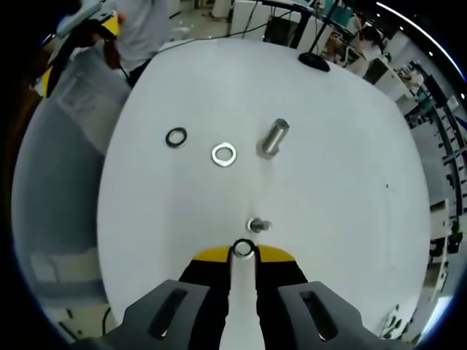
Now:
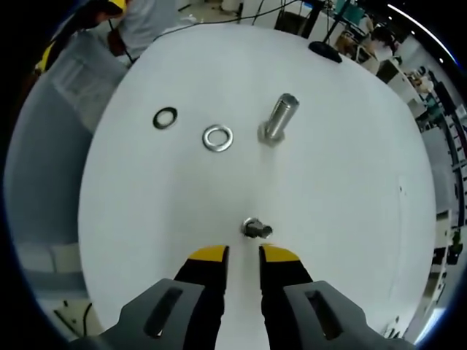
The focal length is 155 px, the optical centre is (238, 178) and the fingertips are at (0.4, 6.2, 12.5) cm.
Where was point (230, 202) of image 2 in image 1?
[236, 207]
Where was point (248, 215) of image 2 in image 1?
[251, 216]
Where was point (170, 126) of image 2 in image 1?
[181, 145]
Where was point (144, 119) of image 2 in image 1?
[157, 139]
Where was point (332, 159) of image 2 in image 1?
[321, 165]
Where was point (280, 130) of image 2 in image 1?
[275, 146]
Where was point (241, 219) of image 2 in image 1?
[245, 220]
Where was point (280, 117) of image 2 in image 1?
[275, 137]
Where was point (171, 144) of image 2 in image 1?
[183, 160]
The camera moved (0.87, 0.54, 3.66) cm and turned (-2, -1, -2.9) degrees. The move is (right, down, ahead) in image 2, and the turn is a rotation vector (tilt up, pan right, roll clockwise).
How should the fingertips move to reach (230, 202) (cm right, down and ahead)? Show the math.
Match in image 1: (236, 207)
Lens distortion: small
Corrected for the turn = (236, 207) rotated by (2, 1, 2.9) degrees = (237, 201)
Shift in x = 237 − 230 = 7 px, too small to triangulate
Depth ≈ 15.4 cm
Right of the camera = (x − centre x) × depth / focal length = (230 − 238) × 15.4 / 155 = -0.8 cm
Down from the camera = (y − centre y) × depth / focal length = (202 − 178) × 15.4 / 155 = 2.4 cm
Offset = (right, down, depth) − fingertips = (-0.8, 2.4, 15.4) − (0.4, 6.2, 12.5) = (-1.2, -3.8, 2.9) cm
Would closing now pinch that exact spot? no
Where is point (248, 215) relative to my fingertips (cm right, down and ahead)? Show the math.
Match in image 1: (251, 216)
Lens distortion: small
Corrected for the turn = (251, 216) rotated by (2, 1, 2.9) degrees = (252, 211)
Shift in x = 252 − 248 = 4 px, too small to triangulate
Depth ≈ 15.3 cm
Right of the camera = (x − centre x) × depth / focal length = (248 − 238) × 15.3 / 155 = 1.0 cm
Down from the camera = (y − centre y) × depth / focal length = (215 − 178) × 15.3 / 155 = 3.7 cm
Offset = (right, down, depth) − fingertips = (1.0, 3.7, 15.3) − (0.4, 6.2, 12.5) = (0.6, -2.5, 2.8) cm
Would closing now pinch that exact spot? no
